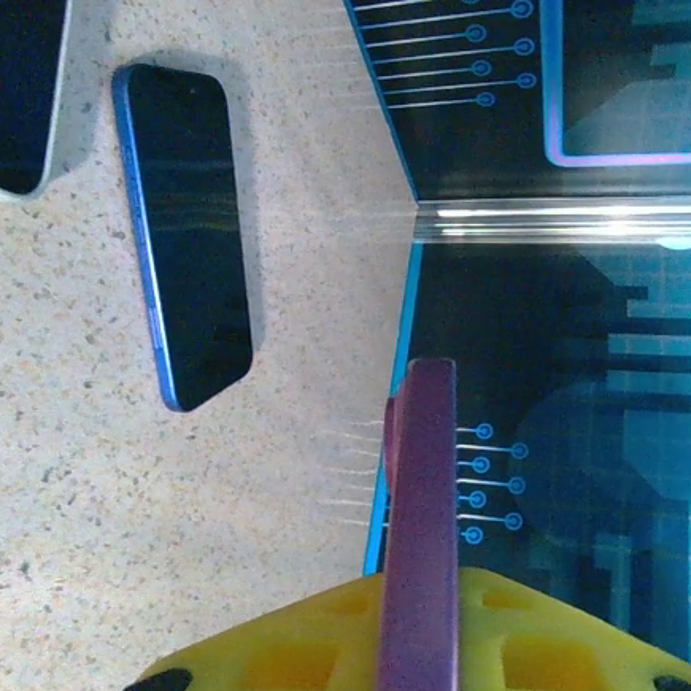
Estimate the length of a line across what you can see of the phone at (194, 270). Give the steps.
True span ≈ 14.4 cm
Opposite edges: (165, 69), (213, 394)
Span in the image = sqrt((213 - 165)^2 + (394 - 69)^2) = 329 px
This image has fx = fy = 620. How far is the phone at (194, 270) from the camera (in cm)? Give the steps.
Distance from the camera = focal length * true span / span in the image = 620 * 14.4 / 329 = 27.1 cm
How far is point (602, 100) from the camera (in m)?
0.57
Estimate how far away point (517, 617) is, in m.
0.07
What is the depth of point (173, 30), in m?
0.27
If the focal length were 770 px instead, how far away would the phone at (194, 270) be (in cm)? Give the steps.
Distance from the camera = focal length * true span / span in the image = 770 * 14.4 / 329 = 33.7 cm
